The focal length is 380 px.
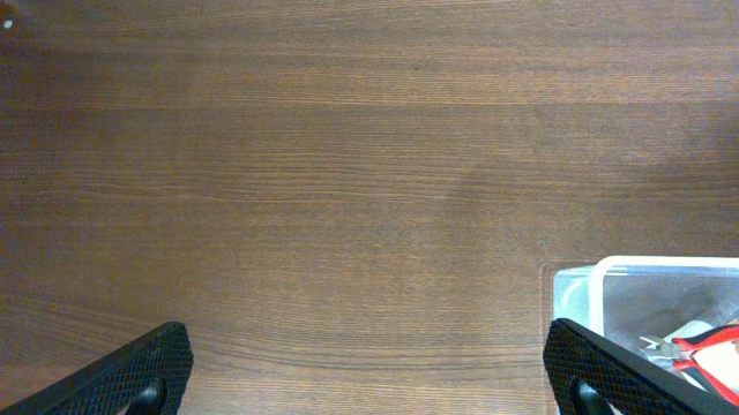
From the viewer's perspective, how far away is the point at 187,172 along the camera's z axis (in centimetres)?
40.6

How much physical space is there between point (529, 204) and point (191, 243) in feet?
1.15

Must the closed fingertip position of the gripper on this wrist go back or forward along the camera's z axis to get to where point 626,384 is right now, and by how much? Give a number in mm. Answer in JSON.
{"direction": "back", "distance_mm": 28}

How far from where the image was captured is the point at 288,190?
1.293ft

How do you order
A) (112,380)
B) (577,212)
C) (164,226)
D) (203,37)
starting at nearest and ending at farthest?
(112,380)
(577,212)
(164,226)
(203,37)

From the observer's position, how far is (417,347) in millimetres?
359

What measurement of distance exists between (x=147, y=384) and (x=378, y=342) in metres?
0.30

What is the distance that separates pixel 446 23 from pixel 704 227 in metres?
0.33

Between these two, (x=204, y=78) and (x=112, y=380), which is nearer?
(x=112, y=380)

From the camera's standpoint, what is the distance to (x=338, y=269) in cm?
37.7

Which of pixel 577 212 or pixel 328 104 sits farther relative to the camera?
pixel 328 104

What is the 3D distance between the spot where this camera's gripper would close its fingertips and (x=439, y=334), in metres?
0.29

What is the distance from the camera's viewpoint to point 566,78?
1.291 feet

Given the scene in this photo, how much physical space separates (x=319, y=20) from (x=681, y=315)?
1.566ft

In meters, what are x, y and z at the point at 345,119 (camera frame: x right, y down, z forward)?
(-0.027, -0.096, 0.403)

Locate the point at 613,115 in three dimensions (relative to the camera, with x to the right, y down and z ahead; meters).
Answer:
(0.250, -0.096, 0.384)

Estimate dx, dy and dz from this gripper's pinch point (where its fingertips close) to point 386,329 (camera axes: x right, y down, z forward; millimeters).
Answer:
(16, 83, 269)

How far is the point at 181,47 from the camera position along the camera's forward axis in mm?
431

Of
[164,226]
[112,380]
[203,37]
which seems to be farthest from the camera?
[203,37]

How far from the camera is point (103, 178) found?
1.350ft

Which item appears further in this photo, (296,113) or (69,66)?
(69,66)

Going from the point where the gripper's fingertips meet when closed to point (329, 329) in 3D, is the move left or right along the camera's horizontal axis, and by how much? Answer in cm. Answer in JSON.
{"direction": "left", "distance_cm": 4.0}

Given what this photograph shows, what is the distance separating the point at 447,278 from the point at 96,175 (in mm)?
397

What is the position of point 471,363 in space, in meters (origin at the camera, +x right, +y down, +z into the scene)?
(0.095, 0.147, 0.354)

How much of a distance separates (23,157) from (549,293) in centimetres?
58.7

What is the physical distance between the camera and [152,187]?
0.41 meters

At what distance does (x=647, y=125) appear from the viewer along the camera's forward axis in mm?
380
